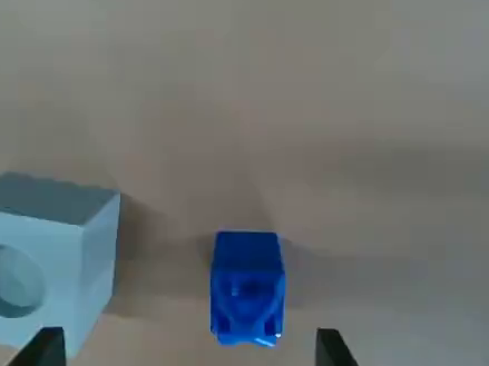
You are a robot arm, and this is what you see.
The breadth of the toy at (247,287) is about 4.5 cm.
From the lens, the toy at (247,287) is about 25.6 cm away.
